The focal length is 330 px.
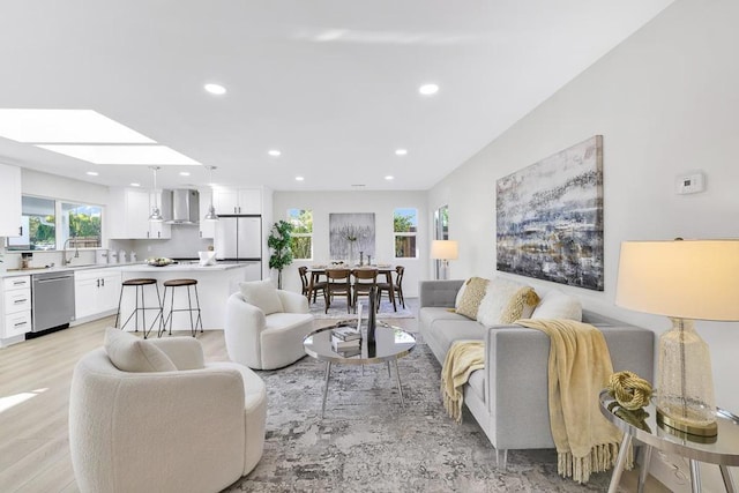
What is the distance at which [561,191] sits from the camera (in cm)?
258

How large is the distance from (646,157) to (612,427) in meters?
1.52

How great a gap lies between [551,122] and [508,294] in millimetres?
1514

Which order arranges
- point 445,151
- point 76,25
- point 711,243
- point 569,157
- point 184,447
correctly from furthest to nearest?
point 445,151
point 569,157
point 76,25
point 184,447
point 711,243

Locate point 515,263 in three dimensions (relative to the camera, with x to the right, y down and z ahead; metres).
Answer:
(1.49, 0.18, 3.33)

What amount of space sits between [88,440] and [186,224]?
6645mm

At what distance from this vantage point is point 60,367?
3.51 metres

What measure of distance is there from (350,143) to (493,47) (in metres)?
2.23

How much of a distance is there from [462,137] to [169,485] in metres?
3.89

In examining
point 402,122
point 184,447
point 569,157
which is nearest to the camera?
point 184,447

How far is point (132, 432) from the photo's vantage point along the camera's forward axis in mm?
1469

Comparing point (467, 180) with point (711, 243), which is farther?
point (467, 180)

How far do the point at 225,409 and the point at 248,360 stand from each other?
178 centimetres

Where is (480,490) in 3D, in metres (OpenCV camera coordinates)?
(0.59, 1.28, 1.72)

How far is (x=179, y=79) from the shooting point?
242 centimetres

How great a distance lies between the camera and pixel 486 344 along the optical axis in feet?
6.13

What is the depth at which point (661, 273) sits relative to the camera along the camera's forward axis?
3.87 ft

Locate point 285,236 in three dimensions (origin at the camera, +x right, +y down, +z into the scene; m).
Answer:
(-1.86, -0.23, 7.28)

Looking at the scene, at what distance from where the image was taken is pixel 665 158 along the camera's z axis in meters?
1.75

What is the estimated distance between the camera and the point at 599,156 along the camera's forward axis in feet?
7.24

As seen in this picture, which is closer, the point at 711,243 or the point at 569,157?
the point at 711,243

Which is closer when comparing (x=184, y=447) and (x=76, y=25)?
(x=184, y=447)

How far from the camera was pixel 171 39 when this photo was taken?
196 centimetres
